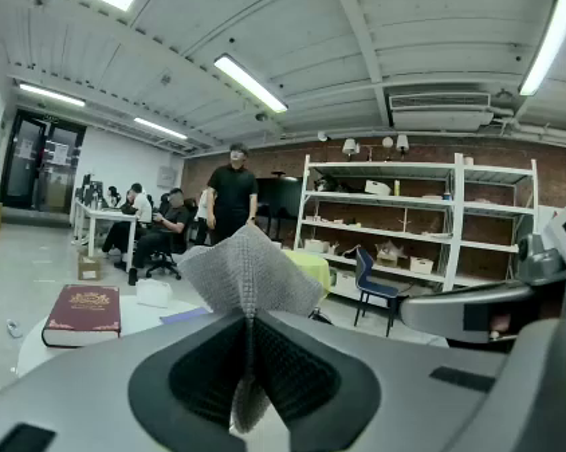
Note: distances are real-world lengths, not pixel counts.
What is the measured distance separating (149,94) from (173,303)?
3885 mm

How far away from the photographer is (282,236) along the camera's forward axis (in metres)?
3.47

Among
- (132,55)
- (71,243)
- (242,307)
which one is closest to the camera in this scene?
(242,307)

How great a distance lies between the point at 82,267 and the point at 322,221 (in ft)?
9.55

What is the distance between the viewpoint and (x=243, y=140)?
14.580 ft

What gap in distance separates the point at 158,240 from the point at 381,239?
2.91 metres

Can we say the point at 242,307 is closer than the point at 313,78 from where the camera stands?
Yes

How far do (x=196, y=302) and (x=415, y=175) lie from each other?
123.38 inches

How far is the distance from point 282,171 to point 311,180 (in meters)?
0.80

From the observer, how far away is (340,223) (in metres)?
2.70

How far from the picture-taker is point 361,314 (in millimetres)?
2312

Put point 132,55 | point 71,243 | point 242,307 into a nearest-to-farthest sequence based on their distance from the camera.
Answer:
point 242,307, point 132,55, point 71,243

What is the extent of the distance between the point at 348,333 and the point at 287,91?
331.4 centimetres

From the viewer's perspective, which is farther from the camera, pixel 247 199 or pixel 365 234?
pixel 365 234

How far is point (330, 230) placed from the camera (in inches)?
124.23

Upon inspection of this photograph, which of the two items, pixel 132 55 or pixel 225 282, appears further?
pixel 132 55

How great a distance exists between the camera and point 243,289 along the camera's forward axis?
108mm

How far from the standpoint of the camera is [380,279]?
281.5 cm

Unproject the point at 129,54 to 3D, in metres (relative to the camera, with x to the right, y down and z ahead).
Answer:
(-1.923, -2.265, 1.637)

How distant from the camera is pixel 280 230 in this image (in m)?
3.51

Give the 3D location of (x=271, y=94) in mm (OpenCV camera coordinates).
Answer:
(-94, -1616, 2212)

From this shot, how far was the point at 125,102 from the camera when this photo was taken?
2.75 metres

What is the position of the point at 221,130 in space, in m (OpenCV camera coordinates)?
(-1.348, -2.186, 4.178)
